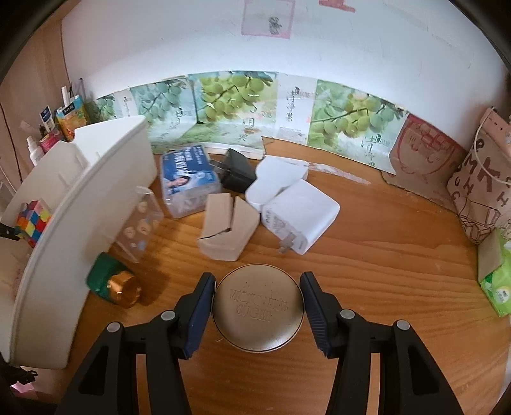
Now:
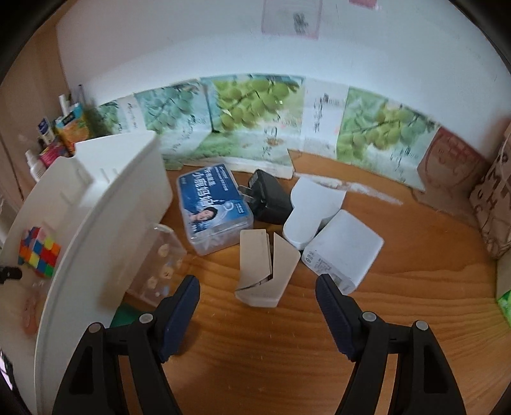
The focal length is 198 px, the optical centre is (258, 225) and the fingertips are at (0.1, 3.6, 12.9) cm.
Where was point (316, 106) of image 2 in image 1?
[288, 98]
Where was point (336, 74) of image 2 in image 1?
[307, 68]
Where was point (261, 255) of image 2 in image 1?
[223, 212]
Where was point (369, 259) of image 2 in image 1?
[323, 219]
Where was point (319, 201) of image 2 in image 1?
[281, 174]
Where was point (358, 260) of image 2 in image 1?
[312, 219]
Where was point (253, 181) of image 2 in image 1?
[225, 158]
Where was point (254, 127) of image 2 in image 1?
[234, 118]
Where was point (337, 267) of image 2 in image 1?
[291, 223]
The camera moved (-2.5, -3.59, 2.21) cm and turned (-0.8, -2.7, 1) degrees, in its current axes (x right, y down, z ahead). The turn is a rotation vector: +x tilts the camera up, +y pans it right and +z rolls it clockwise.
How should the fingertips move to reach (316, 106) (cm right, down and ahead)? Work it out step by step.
Match in image 1: (288, 98)
Lens distortion: too large to triangulate
Depth ≈ 23.2 cm
Right of the camera ≈ 8.0 cm
Down from the camera ≈ -16.6 cm
Offset = (right, down, depth) − fingertips = (8.0, -16.6, 23.2) − (0.1, 3.6, 12.9) = (7.9, -20.2, 10.3) cm
Would closing now pinch that exact spot? no
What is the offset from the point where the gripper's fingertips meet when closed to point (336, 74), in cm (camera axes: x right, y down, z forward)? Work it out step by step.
Match in image 1: (307, 68)
Lens distortion: too large to triangulate
Depth ≈ 18.3 cm
Right of the camera ≈ 10.0 cm
Down from the camera ≈ -19.3 cm
Offset = (right, down, depth) − fingertips = (10.0, -19.3, 18.3) − (0.1, 3.6, 12.9) = (9.9, -22.9, 5.4) cm
Would closing now pinch that exact spot? no
